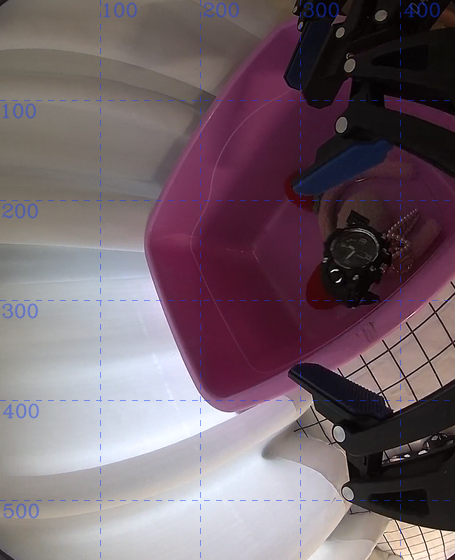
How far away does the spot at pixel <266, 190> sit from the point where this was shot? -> Approx. 323 millimeters
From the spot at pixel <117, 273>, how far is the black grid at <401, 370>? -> Approx. 398 millimeters
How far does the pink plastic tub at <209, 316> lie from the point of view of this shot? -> Approx. 270 millimeters
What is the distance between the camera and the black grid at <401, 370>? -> Approx. 220 millimeters
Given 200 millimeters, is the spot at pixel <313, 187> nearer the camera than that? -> Yes
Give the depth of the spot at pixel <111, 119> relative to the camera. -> Approx. 221 millimeters
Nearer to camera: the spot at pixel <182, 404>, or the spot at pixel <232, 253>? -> The spot at pixel <182, 404>
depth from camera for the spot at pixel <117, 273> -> Approx. 300 millimeters
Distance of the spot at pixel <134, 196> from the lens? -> Approx. 299 millimeters
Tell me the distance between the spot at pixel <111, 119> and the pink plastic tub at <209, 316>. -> Approx. 281 millimeters
